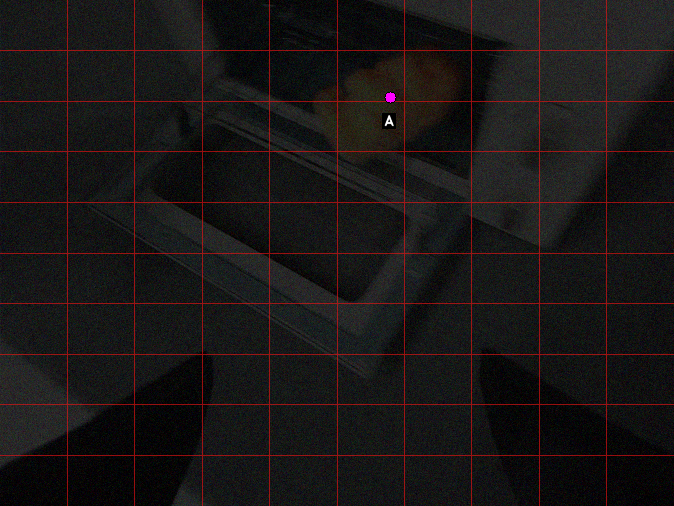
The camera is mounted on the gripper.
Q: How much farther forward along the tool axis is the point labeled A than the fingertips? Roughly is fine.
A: 0.25 meters
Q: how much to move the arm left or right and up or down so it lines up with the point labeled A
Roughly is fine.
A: right by 0.03 meters, up by 0.05 meters
